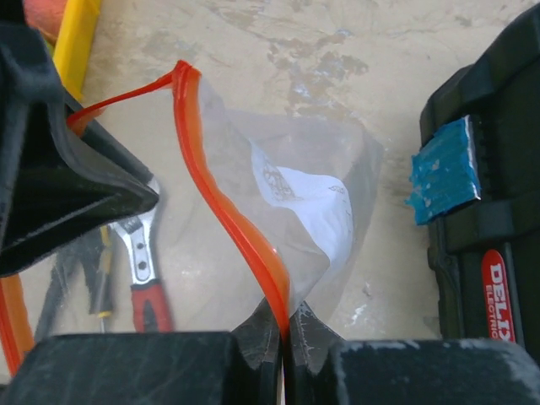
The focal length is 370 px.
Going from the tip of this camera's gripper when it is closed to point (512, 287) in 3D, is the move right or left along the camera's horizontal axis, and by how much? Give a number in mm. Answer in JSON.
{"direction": "right", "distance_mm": 145}

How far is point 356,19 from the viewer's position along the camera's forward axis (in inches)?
18.59

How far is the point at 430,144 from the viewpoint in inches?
11.70

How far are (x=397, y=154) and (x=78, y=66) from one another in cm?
38.6

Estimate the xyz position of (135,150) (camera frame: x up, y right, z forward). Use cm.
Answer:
(6.0, -15.4, 43.0)

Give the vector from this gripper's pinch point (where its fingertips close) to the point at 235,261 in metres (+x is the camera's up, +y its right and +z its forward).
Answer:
(-0.024, -0.041, 0.239)

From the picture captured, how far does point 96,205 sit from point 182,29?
1.295 ft

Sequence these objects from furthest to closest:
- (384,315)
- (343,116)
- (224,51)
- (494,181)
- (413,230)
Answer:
1. (224,51)
2. (343,116)
3. (413,230)
4. (384,315)
5. (494,181)

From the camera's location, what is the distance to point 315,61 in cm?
45.6

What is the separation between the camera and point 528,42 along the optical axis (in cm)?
21.6

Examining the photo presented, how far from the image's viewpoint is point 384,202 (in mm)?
396

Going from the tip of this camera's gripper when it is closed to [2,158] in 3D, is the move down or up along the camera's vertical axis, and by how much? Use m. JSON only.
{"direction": "up", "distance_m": 0.049}

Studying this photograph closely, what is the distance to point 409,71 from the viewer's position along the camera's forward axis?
0.444 m

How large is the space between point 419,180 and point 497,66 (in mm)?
106

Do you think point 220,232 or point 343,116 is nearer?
point 220,232

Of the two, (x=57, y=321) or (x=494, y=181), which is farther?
(x=57, y=321)

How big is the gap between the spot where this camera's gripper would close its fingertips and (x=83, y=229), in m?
0.095

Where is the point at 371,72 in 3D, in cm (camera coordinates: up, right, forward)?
(16.1, 12.6, 44.7)

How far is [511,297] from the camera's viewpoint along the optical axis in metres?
0.215

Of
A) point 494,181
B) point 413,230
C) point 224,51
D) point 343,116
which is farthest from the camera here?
point 224,51

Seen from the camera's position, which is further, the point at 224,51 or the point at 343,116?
the point at 224,51

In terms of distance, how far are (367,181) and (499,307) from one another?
8.05 inches

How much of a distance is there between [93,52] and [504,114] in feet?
1.538

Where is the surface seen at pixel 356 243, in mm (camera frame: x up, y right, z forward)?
(-43, 92, 383)

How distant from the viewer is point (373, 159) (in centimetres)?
41.2

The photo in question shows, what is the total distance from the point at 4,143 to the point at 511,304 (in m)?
0.258

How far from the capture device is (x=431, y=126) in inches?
11.78
